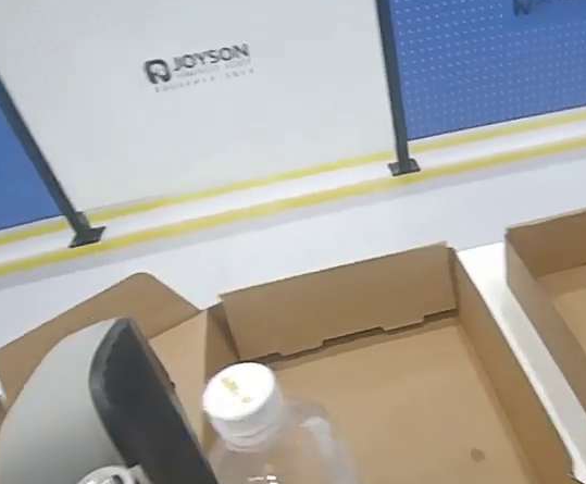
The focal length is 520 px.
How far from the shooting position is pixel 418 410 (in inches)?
15.39

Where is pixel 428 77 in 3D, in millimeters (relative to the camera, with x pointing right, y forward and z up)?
(599, 2360, 732)

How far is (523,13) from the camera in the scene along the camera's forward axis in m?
2.207

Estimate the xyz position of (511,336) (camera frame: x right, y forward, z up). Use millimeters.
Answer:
(191, 430, -81)

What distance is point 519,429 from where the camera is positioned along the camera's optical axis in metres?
0.338

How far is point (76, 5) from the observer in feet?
7.228

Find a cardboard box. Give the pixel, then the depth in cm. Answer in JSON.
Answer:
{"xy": [338, 319], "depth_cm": 46.4}

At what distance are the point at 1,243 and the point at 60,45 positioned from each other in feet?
3.251

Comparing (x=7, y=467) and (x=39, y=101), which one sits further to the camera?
(x=39, y=101)

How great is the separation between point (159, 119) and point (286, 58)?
59.1 centimetres

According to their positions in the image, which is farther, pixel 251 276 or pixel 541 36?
pixel 541 36

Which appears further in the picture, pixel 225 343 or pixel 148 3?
pixel 148 3

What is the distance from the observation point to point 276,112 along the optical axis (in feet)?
7.967

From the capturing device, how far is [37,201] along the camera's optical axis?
2.602m

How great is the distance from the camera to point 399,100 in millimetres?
2400

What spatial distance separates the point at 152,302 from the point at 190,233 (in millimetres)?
1985

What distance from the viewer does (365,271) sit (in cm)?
45.2

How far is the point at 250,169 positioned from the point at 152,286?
213.7cm
